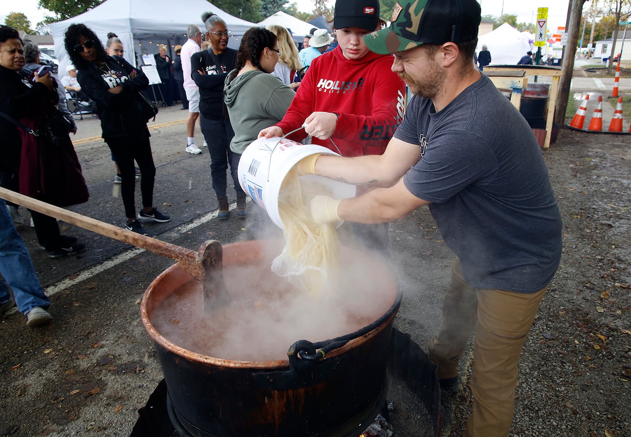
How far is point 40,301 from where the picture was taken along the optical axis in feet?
10.3

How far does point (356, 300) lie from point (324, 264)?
30 centimetres

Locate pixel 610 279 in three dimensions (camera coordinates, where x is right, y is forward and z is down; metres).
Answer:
(2.65, 3.57, 0.55)

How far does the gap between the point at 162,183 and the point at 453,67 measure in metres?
5.68

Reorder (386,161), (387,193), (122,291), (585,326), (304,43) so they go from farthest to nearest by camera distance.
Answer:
(304,43)
(122,291)
(585,326)
(386,161)
(387,193)

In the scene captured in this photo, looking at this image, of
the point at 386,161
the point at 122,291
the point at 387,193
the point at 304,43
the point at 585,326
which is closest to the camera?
the point at 387,193

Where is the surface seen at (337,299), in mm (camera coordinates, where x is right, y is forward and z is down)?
(116, 2121, 432)

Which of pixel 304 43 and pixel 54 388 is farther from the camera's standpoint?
pixel 304 43

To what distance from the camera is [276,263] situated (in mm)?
2059

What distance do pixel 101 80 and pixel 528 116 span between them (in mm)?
7162

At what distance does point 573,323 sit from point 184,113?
12.4 m

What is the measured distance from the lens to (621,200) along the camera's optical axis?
519 cm

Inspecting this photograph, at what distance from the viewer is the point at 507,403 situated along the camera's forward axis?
6.01 feet

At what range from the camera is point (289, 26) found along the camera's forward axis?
1753cm

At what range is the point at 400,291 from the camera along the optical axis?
1.84 meters

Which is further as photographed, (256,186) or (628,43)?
(628,43)

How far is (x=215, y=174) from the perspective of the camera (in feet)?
15.7

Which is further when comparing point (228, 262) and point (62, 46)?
point (62, 46)

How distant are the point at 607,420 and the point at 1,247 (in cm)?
418

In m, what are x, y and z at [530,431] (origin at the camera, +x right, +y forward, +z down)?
(1.22, 2.25, 1.21)

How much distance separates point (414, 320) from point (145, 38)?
47.5 feet

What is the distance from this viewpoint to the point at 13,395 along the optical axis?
8.38 feet

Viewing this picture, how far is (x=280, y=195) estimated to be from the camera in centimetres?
208
